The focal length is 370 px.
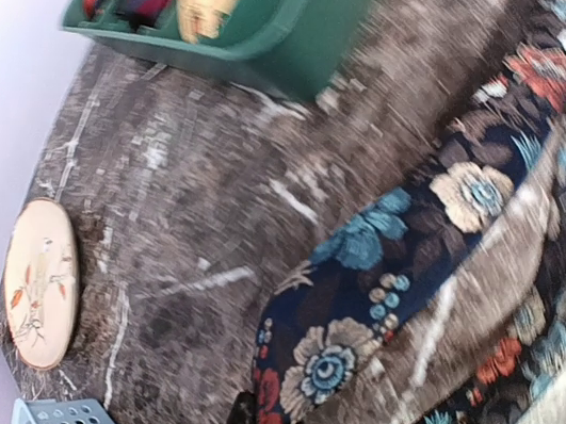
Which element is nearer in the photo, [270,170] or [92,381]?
[270,170]

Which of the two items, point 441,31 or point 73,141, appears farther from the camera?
point 73,141

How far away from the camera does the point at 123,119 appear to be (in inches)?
13.39

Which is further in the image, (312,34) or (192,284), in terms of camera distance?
(192,284)

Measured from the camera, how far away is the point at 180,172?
0.286 m

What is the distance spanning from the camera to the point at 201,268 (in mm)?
259

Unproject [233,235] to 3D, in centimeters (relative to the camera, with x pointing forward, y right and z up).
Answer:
(25.1, -3.4, -1.7)

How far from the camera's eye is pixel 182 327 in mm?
259

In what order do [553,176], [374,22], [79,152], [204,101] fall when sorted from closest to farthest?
1. [553,176]
2. [374,22]
3. [204,101]
4. [79,152]

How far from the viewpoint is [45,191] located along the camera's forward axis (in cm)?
40.3

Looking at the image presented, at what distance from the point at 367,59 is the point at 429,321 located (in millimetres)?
167

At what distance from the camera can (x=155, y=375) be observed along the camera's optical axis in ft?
0.867

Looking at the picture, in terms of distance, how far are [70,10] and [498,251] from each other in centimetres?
43.3

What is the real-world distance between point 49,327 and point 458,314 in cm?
39.6

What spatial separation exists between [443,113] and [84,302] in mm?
353

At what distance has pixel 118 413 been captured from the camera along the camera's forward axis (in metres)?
0.279

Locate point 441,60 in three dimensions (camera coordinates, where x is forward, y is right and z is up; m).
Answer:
(0.201, 0.100, 0.094)

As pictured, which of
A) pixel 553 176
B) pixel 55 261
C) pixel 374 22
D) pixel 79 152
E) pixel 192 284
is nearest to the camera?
pixel 553 176

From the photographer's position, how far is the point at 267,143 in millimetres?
251

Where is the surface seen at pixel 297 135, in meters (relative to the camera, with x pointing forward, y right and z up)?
(0.240, 0.010, 0.051)

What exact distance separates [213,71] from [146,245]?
0.152m

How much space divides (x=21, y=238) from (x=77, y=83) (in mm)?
218

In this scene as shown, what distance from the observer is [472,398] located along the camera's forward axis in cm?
14.4
